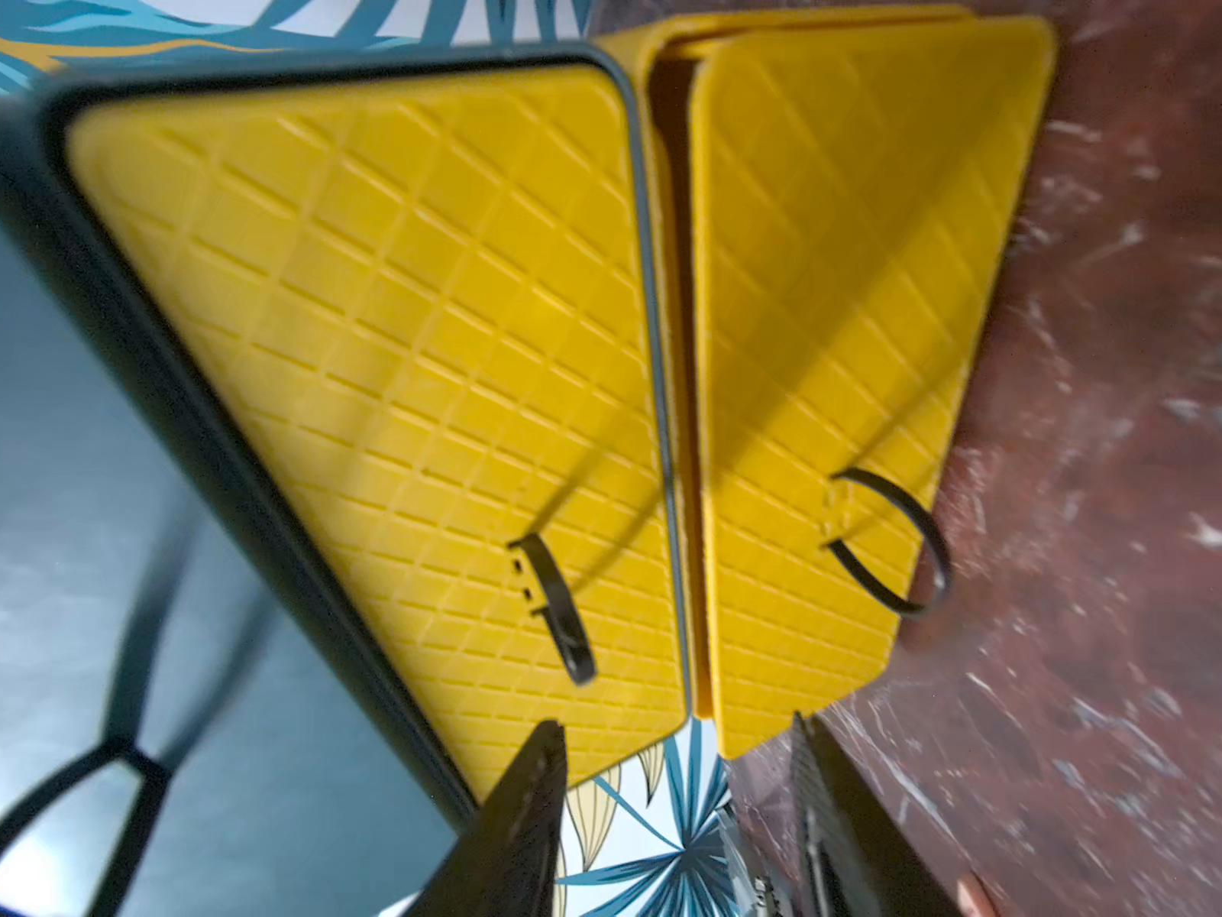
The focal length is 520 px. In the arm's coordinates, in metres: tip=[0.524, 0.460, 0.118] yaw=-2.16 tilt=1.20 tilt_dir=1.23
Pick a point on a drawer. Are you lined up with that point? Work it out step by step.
Drawer: at (379, 240)
Going straight down, the gripper lands at: (1055, 577)
Offset right in the picture ≈ -0.050 m
Offset up in the picture ≈ 0.073 m
Picture right, in the arm's axes = (cos(yaw), sin(yaw)) = (cos(-2.16), sin(-2.16)) = (-0.556, -0.831)
Picture up, in the arm's axes = (-sin(yaw), cos(yaw)) = (0.831, -0.556)
Move = offset right × picture right + offset up × picture up = -0.050 × (-0.556, -0.831) + 0.073 × (0.831, -0.556) = (0.088, 0.001) m
Target = tip + move = (0.524, 0.460) + (0.088, 0.001) = (0.612, 0.461) m
Length of the move = √(0.088² + 0.001²) = 0.088 m
Lined up (within 0.02 m)? 0.088 ≥ 0.02, so no
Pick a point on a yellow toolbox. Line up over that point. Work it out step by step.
Yellow toolbox: at (537, 326)
Going straight down, the gripper lands at: (1055, 577)
Offset right in the picture ≈ -0.049 m
Offset up in the picture ≈ 0.056 m
Picture right, in the arm's axes = (cos(yaw), sin(yaw)) = (cos(-2.16), sin(-2.16)) = (-0.556, -0.831)
Picture up, in the arm's axes = (-sin(yaw), cos(yaw)) = (0.831, -0.556)
Move = offset right × picture right + offset up × picture up = -0.049 × (-0.556, -0.831) + 0.056 × (0.831, -0.556) = (0.074, 0.010) m
Target = tip + move = (0.524, 0.460) + (0.074, 0.010) = (0.598, 0.470) m
Length of the move = √(0.074² + 0.010²) = 0.075 m
Lined up before the move (within 0.02 m)? 0.075 ≥ 0.02, so no
